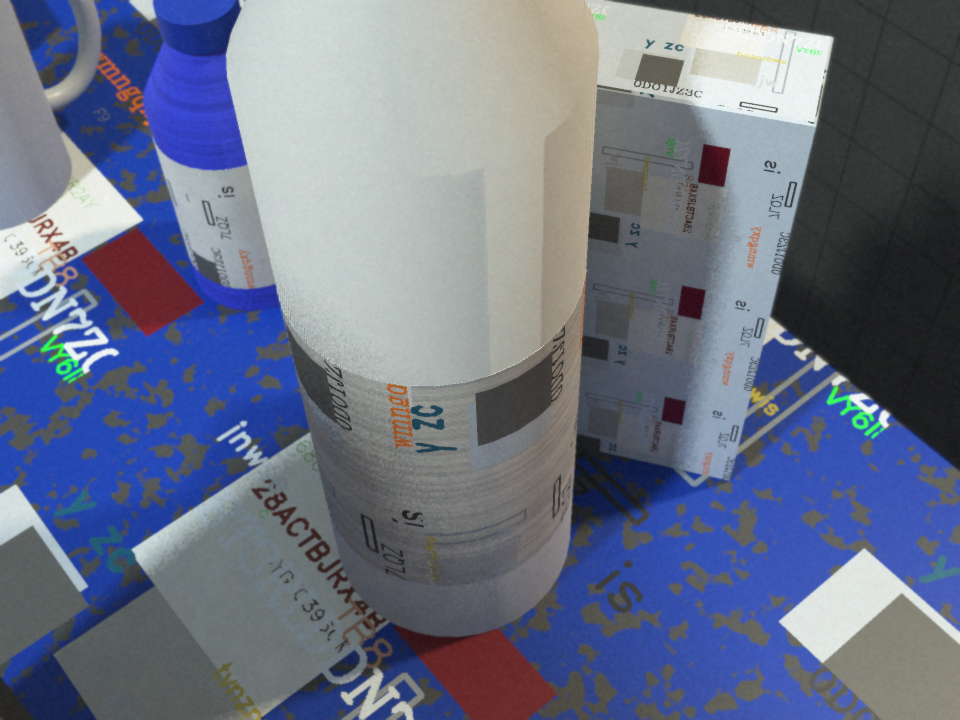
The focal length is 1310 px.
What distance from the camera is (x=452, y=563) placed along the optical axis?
0.425 m

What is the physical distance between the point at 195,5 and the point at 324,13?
20.8 cm

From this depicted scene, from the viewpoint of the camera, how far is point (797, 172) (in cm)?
37.2

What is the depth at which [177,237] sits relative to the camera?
1.932 feet

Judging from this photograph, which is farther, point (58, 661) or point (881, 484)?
point (881, 484)

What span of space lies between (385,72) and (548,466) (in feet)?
0.550

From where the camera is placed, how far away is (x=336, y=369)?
353mm

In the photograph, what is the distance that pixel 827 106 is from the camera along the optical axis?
81.4 cm

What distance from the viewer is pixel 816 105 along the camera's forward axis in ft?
1.184

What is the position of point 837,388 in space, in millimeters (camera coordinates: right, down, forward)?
(145, 12, 531)

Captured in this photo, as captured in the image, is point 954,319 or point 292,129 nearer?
point 292,129

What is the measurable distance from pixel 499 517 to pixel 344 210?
0.476 ft

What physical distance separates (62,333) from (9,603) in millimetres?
126

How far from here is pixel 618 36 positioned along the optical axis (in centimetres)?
38.0

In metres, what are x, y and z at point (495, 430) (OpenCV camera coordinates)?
(0.004, 0.020, 0.369)

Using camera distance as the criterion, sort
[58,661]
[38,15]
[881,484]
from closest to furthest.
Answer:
[58,661] → [881,484] → [38,15]

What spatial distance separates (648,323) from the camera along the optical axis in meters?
0.444

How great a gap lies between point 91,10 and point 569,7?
356 millimetres

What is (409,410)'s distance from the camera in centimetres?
35.5

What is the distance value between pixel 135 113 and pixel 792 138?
14.92 inches

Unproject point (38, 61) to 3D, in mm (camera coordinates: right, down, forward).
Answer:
(-223, -151, 663)

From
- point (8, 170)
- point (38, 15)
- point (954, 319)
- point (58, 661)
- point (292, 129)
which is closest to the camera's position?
point (292, 129)

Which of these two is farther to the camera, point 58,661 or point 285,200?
point 58,661
